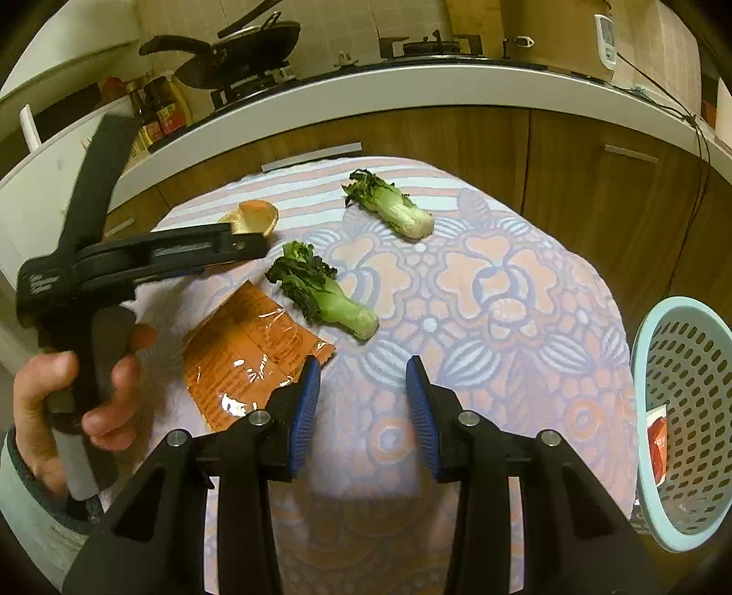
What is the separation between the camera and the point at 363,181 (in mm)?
226

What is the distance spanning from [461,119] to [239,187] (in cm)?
29.5

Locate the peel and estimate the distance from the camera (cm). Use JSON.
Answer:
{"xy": [257, 215], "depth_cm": 22.0}

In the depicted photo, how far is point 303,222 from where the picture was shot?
0.244 meters

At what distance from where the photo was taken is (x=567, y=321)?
135 mm

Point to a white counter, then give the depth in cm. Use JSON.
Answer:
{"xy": [411, 87], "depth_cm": 25.1}

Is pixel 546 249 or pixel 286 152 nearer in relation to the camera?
pixel 546 249

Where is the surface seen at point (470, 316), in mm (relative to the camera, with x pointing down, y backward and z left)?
(10, -151, -59)

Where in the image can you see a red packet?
(659, 439)

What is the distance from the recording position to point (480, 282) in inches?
6.50

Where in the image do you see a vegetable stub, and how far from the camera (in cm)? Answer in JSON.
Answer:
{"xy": [320, 293], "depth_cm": 16.1}

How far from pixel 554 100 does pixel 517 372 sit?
338mm

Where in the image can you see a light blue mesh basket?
(682, 413)

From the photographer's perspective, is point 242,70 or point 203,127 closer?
point 203,127

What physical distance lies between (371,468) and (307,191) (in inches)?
10.30

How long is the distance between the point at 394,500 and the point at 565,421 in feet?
0.293

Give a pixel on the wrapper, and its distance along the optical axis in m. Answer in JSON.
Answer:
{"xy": [247, 351], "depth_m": 0.150}

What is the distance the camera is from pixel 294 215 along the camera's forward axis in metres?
0.255

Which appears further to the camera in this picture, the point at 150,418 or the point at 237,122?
the point at 237,122

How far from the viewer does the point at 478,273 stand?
16.9 cm

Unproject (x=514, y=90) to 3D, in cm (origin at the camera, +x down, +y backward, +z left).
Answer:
(-24.5, -22.9, -17.5)

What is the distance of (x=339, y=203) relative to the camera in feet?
0.819

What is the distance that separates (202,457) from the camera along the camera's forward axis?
6.4 cm
